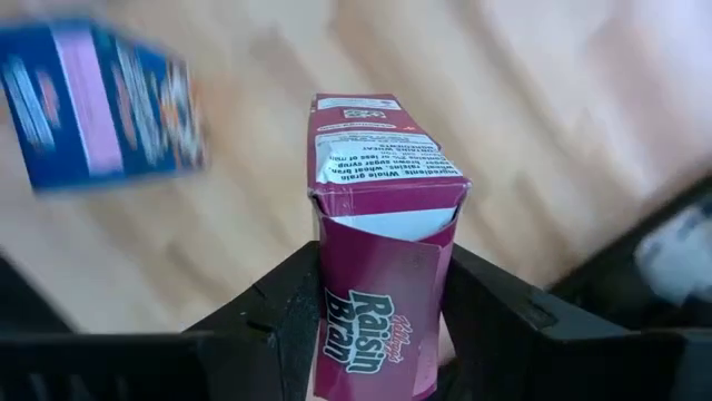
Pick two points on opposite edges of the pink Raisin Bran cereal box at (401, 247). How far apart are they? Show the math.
True size ≈ 3.3 cm
Edges: (320, 247), (451, 247)
Apparent size = 451 - 320 = 131 px
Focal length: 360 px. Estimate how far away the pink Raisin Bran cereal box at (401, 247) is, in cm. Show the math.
Distance = focal length · true size / apparent size = 360 · 3.3 / 131 = 9.1 cm
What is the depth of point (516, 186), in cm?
28.8
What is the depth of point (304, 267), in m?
0.084
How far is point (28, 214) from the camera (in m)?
0.280
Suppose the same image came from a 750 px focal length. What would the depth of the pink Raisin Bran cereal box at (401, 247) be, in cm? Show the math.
Distance = focal length · true size / apparent size = 750 · 3.3 / 131 = 18.9 cm
